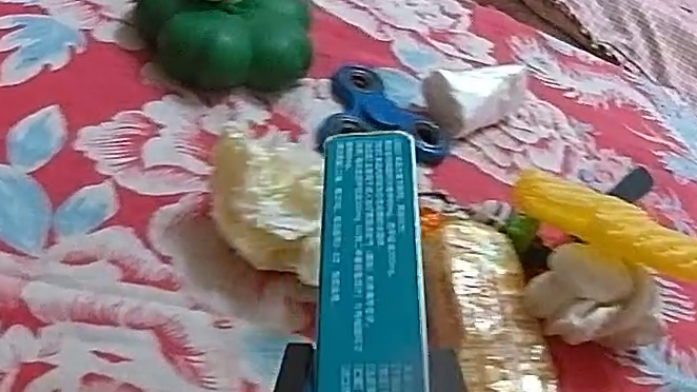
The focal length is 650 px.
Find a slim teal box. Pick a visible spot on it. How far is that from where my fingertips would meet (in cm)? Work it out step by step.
Where the fingertips would meet: pixel (378, 367), depth ~ 13.1 cm
Slim teal box: pixel (369, 344), depth ~ 10.3 cm
Forward = object depth - fingertip depth = 10.3 - 13.1 = -2.8 cm
Right of the fingertips ~ -0.1 cm
Down from the fingertips ~ -1.1 cm
Distance = sqrt(forward**2 + right**2 + down**2) = sqrt((-2.8)**2 + (-0.1)**2 + (-1.1)**2) = 3.0 cm
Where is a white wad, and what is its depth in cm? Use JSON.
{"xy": [474, 94], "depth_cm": 34.4}
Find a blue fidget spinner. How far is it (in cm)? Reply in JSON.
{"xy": [383, 101], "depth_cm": 33.2}
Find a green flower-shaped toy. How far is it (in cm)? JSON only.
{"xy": [224, 29], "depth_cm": 28.9}
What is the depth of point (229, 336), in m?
0.220
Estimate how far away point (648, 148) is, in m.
0.452
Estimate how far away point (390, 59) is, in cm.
38.1
